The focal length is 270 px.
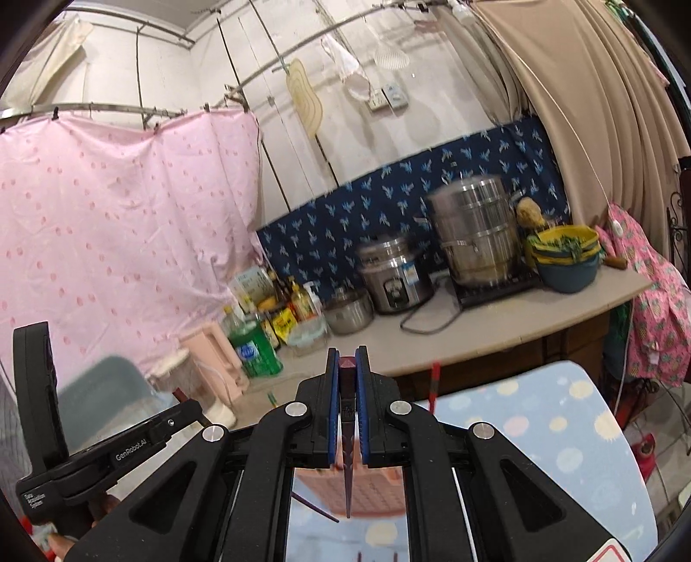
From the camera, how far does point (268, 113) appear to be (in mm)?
1146

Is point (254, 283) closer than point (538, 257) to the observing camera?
No

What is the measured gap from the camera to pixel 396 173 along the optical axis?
40.10 inches

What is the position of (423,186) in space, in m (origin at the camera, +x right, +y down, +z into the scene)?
(0.313, -0.428, 1.009)

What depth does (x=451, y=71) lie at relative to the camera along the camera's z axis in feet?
2.86

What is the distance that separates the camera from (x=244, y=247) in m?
1.19

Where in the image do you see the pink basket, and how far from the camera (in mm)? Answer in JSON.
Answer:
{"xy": [380, 486], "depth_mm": 276}

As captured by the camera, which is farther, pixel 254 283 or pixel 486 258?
pixel 254 283

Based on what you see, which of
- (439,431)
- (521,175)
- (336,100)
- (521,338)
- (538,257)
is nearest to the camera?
(439,431)

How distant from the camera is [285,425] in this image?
6.9cm

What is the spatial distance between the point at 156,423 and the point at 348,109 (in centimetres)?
134.1

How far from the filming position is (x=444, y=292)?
3.167ft

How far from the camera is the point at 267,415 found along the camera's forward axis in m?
0.07

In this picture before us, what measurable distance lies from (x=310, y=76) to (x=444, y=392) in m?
1.50

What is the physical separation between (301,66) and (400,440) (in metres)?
1.26

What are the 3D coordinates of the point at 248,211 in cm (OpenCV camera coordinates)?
(-48.0, -38.4, 119.3)

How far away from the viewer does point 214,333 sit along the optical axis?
688 mm

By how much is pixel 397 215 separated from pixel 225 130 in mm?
921
